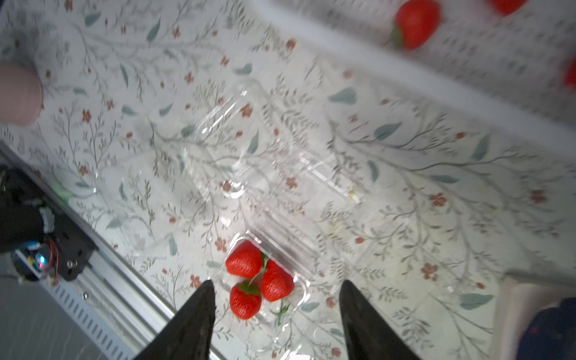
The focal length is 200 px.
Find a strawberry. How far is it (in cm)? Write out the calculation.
Position in the image: (277, 279)
Opposite edges: (263, 275), (288, 295)
Span in pixels = √((288 - 263)² + (295 - 275)²) = 32 px
Actual span ≈ 3.4 cm
Distance from the camera = focal length × actual span / span in pixels = 200 × 3.4 / 32 = 21.2 cm
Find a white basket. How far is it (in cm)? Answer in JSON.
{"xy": [490, 65], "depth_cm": 21.1}
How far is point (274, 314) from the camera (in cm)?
25.9
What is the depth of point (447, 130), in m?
0.220
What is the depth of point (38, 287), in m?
0.329
